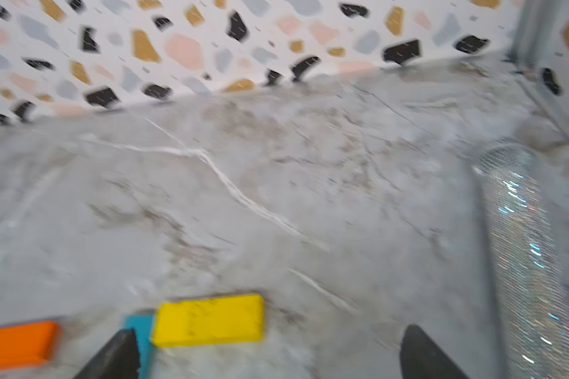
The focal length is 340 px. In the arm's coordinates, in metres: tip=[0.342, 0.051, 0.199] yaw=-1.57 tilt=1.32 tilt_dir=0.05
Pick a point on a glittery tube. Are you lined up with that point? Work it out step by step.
Glittery tube: pixel (529, 268)
Where the gripper would land if it went straight down: below the image
Offset right in the image ≈ 0.157 m
Offset up in the image ≈ 0.094 m
Image right, in the arm's axes = (cos(yaw), sin(yaw)) = (cos(-1.57), sin(-1.57)) = (0.001, -1.000)
Image up, in the arm's axes = (-sin(yaw), cos(yaw)) = (1.000, 0.001)
Move = offset right × image right + offset up × image up = 0.157 × (0.001, -1.000) + 0.094 × (1.000, 0.001) = (0.094, -0.157) m
Goal = tip + move = (0.342, 0.051) + (0.094, -0.157) = (0.436, -0.106) m
Distance to move = √(0.094² + (-0.157)²) = 0.183 m
Lined up (within 0.02 m)? 0.183 ≥ 0.02, so no
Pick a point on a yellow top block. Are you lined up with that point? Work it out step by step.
Yellow top block: pixel (208, 319)
Where the gripper would land if it went straight down: below the image
Offset right in the image ≈ -0.084 m
Offset up in the image ≈ 0.086 m
Image right, in the arm's axes = (cos(yaw), sin(yaw)) = (cos(-1.57), sin(-1.57)) = (0.001, -1.000)
Image up, in the arm's axes = (-sin(yaw), cos(yaw)) = (1.000, 0.001)
Move = offset right × image right + offset up × image up = -0.084 × (0.001, -1.000) + 0.086 × (1.000, 0.001) = (0.086, 0.084) m
Goal = tip + move = (0.342, 0.051) + (0.086, 0.084) = (0.428, 0.135) m
Distance to move = √(0.086² + 0.084²) = 0.120 m
Lined up (within 0.02 m)? 0.120 ≥ 0.02, so no
